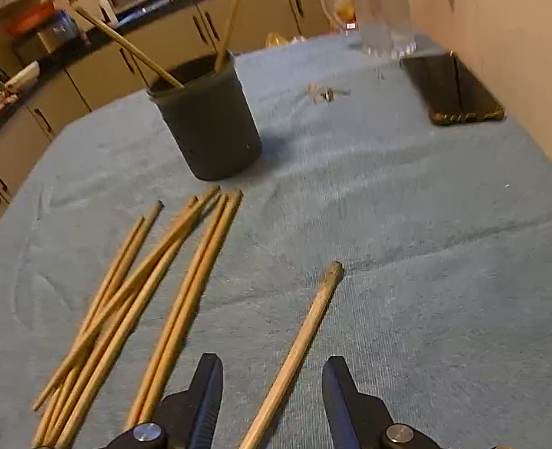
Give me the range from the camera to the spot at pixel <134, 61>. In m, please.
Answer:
1.459 m, roughly.
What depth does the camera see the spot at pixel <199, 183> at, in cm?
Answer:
The depth is 34.1 cm.
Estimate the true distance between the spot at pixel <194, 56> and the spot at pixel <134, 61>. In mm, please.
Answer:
Looks like 285 mm.
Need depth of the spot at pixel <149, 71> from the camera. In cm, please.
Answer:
Roughly 149.8 cm from the viewpoint.
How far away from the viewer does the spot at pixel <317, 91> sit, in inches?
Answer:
I'd estimate 16.2 in.
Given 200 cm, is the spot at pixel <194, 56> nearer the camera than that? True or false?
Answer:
true
